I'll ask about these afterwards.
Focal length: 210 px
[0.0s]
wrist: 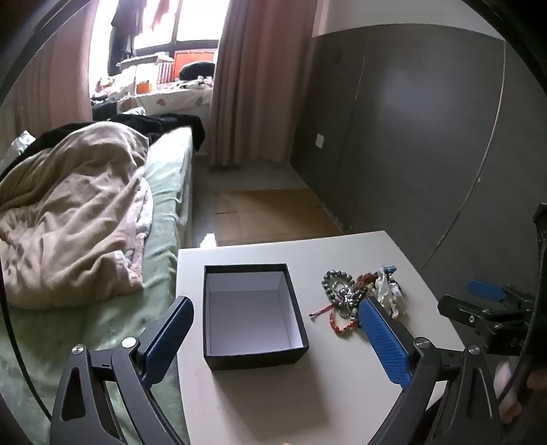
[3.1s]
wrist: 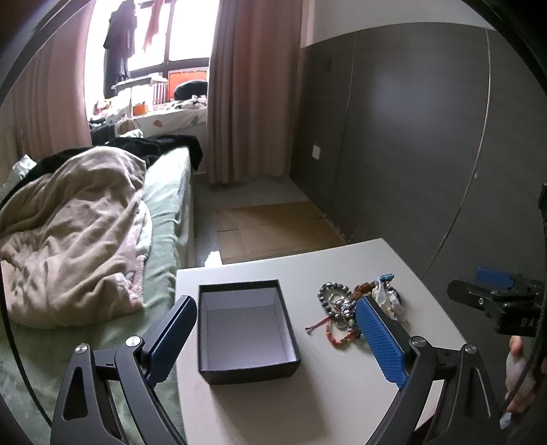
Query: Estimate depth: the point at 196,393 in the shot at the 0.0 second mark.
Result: 17.5 centimeters.
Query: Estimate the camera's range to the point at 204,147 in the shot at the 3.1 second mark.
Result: 143.9 centimeters.
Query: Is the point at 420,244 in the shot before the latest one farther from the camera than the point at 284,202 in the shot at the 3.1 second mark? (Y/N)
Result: N.
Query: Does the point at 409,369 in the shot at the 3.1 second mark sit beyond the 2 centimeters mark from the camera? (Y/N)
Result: Y.
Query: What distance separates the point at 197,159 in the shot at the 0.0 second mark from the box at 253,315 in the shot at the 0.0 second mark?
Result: 158.0 centimeters.
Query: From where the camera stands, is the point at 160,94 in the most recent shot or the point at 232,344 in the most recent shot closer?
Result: The point at 232,344 in the most recent shot.
